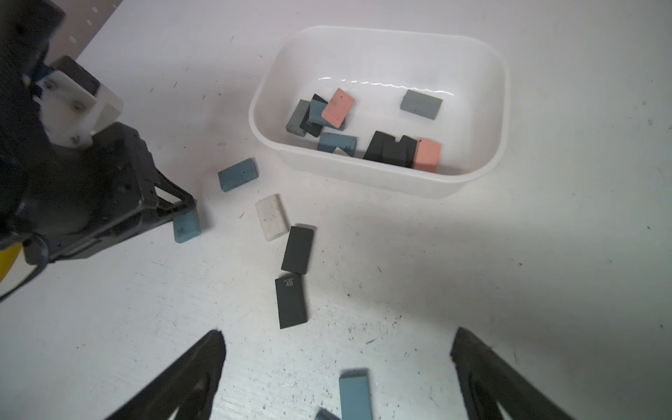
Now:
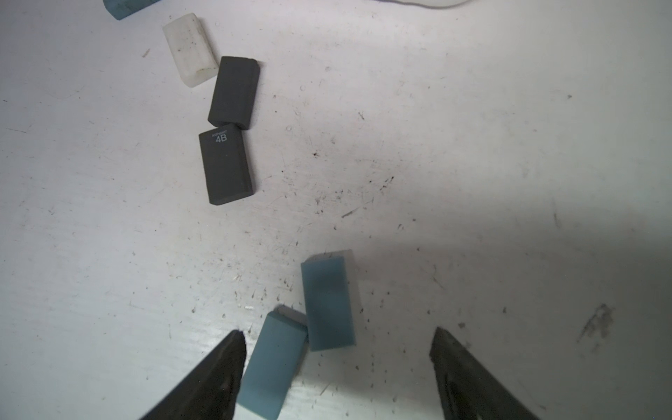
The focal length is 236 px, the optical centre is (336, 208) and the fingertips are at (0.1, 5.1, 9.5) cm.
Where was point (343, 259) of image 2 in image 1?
[367, 376]
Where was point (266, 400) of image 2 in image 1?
out of view
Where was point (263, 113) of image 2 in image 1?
[315, 262]
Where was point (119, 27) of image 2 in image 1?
[225, 196]
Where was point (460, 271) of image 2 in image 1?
[449, 393]
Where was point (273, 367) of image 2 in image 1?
out of view
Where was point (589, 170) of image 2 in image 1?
[537, 321]
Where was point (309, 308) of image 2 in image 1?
[343, 413]
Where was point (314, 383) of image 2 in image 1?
out of view
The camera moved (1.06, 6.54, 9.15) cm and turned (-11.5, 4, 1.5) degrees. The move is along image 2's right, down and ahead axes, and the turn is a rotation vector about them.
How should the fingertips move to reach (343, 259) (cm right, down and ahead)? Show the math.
Match in image 1: (367, 376)
Lens distortion: small, but non-square pixels can throw off triangulation
Depth by eye ≈ 13.5 cm
Right of the camera = (x − centre x) × depth / focal length = (343 − 336) × 13.5 / 236 = 0.4 cm
Down from the camera = (y − centre y) × depth / focal length = (259 − 208) × 13.5 / 236 = 2.9 cm
Offset = (right, down, depth) − fingertips = (0.4, 2.9, 13.5) − (0.1, 5.1, 9.5) = (0.3, -2.2, 4.0) cm
If I closed now, would that point be between the fingertips? no
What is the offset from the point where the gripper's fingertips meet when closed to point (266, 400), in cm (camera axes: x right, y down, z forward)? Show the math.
Match in image 1: out of view, so can't triangulate
Depth by eye ≈ 12.4 cm
Right of the camera ≈ -3.7 cm
Down from the camera ≈ 9.5 cm
Offset = (right, down, depth) − fingertips = (-3.7, 9.5, 12.4) − (0.1, 5.1, 9.5) = (-3.8, 4.4, 2.9) cm
If I closed now, would that point be between the fingertips? no
